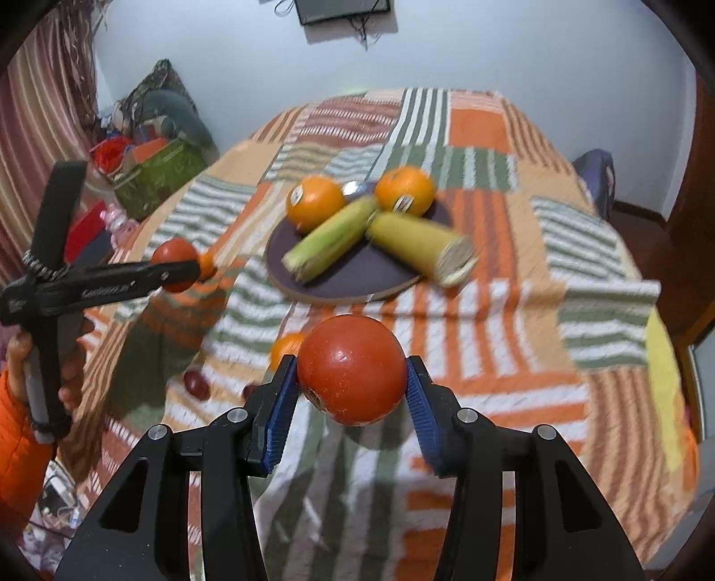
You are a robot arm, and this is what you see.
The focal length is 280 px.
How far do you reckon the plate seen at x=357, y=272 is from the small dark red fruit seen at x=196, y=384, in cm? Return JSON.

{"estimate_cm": 16.5}

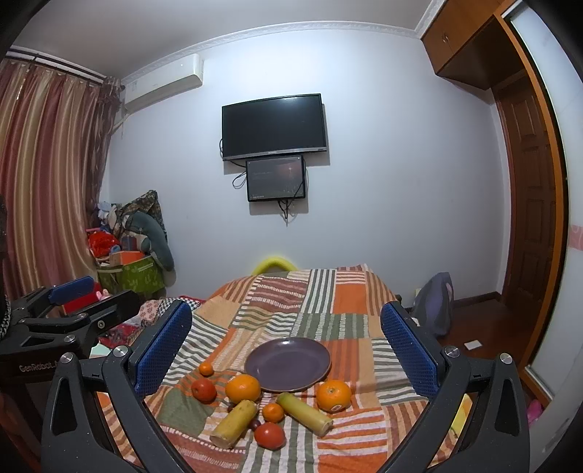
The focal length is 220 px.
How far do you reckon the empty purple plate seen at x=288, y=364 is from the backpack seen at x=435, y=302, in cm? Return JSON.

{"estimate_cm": 131.4}

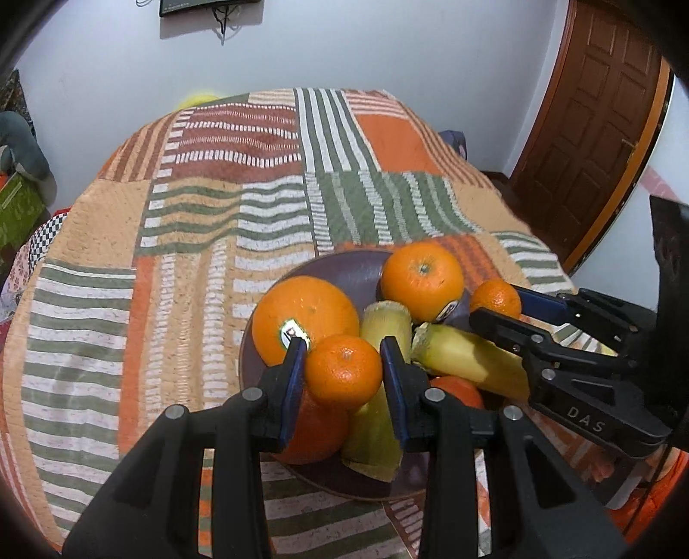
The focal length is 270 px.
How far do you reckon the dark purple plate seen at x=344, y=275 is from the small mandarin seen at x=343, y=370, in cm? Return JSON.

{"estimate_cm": 12.1}

